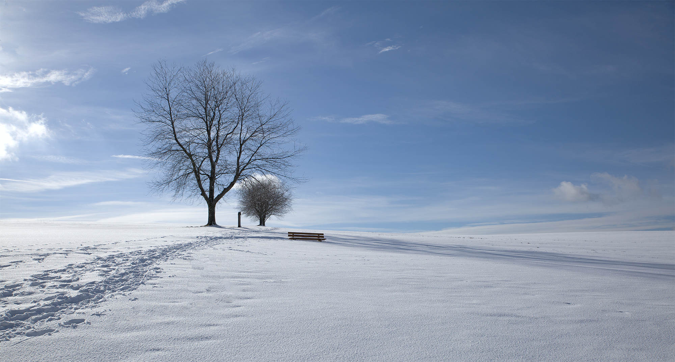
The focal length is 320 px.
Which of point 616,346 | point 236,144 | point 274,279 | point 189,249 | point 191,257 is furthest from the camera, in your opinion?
point 236,144

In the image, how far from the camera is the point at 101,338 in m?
2.63

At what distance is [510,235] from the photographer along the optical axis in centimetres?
2497

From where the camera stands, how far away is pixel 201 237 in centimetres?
1215

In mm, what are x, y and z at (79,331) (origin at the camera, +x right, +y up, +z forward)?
(-2218, -1292, 2773)

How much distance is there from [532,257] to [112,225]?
910 inches

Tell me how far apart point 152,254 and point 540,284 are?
24.2 feet

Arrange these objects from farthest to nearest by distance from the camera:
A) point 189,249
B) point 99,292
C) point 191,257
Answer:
point 189,249
point 191,257
point 99,292

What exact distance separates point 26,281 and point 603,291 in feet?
26.5

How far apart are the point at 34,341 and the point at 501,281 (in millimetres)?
5915

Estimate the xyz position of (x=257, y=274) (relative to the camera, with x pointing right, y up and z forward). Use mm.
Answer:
(-1318, -1540, 5297)

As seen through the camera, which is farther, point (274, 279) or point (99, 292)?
point (274, 279)

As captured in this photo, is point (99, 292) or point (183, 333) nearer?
point (183, 333)

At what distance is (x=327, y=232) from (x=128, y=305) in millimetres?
17131

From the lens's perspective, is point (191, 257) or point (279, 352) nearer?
point (279, 352)

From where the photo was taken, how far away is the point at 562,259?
10.4 metres

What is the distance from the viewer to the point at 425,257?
9203 millimetres

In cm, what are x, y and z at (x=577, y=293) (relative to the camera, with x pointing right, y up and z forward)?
(349, -163, 467)

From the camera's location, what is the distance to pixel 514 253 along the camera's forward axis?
39.1 feet

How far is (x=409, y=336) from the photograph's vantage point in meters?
2.83

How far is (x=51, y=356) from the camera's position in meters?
2.37

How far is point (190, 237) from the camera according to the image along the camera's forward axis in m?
11.8

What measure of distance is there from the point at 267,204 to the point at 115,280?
33.8 m
